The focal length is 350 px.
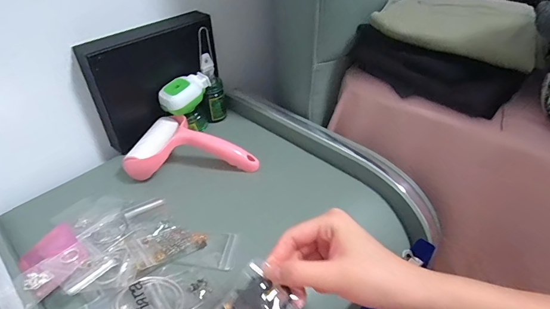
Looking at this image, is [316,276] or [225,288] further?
[225,288]

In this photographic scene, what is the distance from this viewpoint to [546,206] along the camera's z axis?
415mm

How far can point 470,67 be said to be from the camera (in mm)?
426

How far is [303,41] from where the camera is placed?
20.37 inches

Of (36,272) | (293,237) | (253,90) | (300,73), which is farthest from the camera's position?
(253,90)

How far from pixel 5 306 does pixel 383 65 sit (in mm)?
517

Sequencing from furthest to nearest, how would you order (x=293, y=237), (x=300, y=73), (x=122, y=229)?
(x=300, y=73)
(x=122, y=229)
(x=293, y=237)

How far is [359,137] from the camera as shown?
546mm

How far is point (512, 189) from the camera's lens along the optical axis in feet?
1.422

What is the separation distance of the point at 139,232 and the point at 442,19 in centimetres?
51.4

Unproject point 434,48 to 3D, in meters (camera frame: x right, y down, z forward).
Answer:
(0.203, -0.136, 0.444)

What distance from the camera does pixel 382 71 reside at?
503mm

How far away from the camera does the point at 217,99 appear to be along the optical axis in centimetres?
58.3

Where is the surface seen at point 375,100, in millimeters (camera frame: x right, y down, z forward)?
(146, -78, 505)

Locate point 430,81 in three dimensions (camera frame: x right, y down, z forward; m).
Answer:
(0.204, -0.095, 0.455)

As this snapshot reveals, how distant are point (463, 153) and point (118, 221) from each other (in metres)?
0.445

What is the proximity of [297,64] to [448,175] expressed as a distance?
0.276 metres

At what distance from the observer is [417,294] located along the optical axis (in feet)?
0.798

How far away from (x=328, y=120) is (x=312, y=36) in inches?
5.71

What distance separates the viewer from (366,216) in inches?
19.63

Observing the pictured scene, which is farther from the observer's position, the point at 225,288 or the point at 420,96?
the point at 420,96

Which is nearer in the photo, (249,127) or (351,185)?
(351,185)
